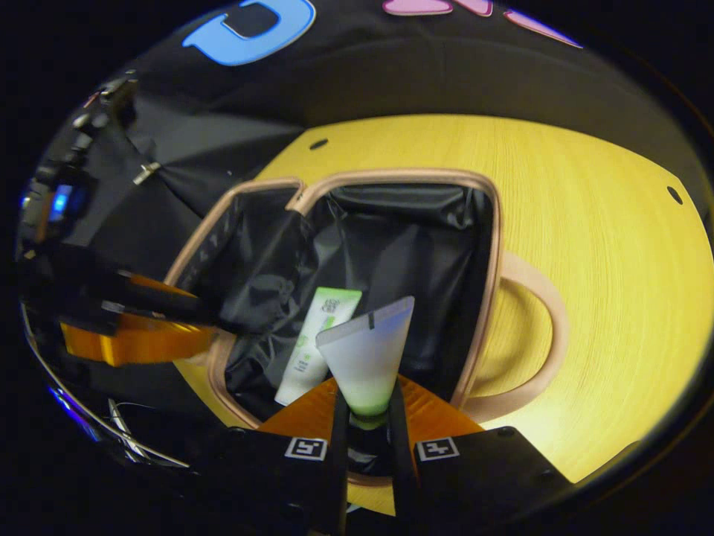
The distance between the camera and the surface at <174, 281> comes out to 31.6 centimetres.
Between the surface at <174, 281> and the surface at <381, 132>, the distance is 54.6 centimetres.
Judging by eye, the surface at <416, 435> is 6.8 centimetres from the camera.
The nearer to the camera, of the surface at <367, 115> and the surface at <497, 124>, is the surface at <497, 124>.
